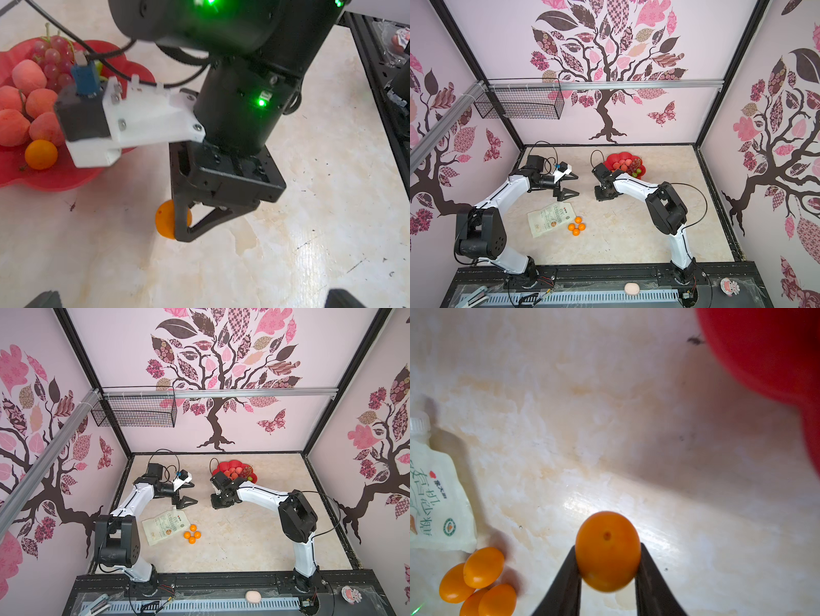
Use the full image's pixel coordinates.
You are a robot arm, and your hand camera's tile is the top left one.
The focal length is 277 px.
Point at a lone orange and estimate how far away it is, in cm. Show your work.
Position in the image: (40, 155)
Edges: (41, 139), (41, 169)
Size in the image = 169 - 139 = 30 px
Actual size ≈ 3.2 cm
Depth = focal length × actual size / size in the image = 277 × 3.2 / 30 = 29.5 cm
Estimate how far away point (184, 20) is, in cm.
10.0
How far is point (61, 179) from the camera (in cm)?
29.6
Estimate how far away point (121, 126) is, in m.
0.183
